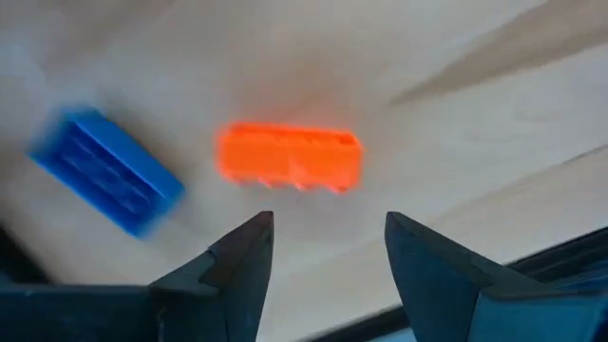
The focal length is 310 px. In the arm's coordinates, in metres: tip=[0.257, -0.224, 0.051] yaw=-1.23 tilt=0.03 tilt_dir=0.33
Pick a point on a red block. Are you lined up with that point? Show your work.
Red block: pixel (290, 157)
Going straight down, the gripper lands at: (329, 195)
Offset right in the picture ≈ -0.017 m
Offset up in the picture ≈ 0.018 m
Picture right, in the arm's axes = (cos(yaw), sin(yaw)) = (cos(-1.23), sin(-1.23)) = (0.334, -0.942)
Picture up, in the arm's axes = (-sin(yaw), cos(yaw)) = (0.942, 0.334)
Move = offset right × picture right + offset up × picture up = -0.017 × (0.334, -0.942) + 0.018 × (0.942, 0.334) = (0.011, 0.022) m
Goal = tip + move = (0.257, -0.224) + (0.011, 0.022) = (0.268, -0.202) m
Distance to move = √(0.011² + 0.022²) = 0.025 m
Lined up (within 0.02 m)? 0.025 ≥ 0.02, so no
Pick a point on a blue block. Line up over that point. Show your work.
Blue block: pixel (105, 173)
Going straight down, the gripper lands at: (329, 195)
Offset right in the picture ≈ -0.111 m
Offset up in the picture ≈ 0.005 m
Picture right, in the arm's axes = (cos(yaw), sin(yaw)) = (cos(-1.23), sin(-1.23)) = (0.334, -0.942)
Picture up, in the arm's axes = (-sin(yaw), cos(yaw)) = (0.942, 0.334)
Move = offset right × picture right + offset up × picture up = -0.111 × (0.334, -0.942) + 0.005 × (0.942, 0.334) = (-0.032, 0.106) m
Goal = tip + move = (0.257, -0.224) + (-0.032, 0.106) = (0.225, -0.118) m
Distance to move = √((-0.032)² + 0.106²) = 0.111 m
Lined up already (within 0.02 m)? 0.111 ≥ 0.02, so no
